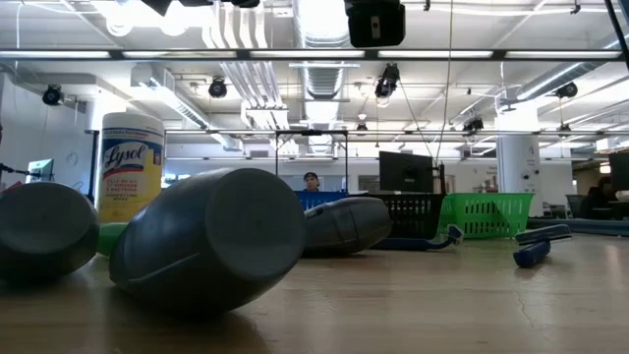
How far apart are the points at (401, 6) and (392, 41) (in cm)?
3.5
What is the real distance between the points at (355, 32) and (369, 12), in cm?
3.6
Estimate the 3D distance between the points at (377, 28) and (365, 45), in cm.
2.3
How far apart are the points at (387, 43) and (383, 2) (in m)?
0.04
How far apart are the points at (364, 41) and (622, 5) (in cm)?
33.1
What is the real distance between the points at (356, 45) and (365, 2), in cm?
5.0
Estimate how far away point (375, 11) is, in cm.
33.5
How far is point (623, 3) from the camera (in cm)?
39.5
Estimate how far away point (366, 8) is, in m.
0.34
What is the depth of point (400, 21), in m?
0.34
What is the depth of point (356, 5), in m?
0.34
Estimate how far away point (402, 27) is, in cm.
34.3
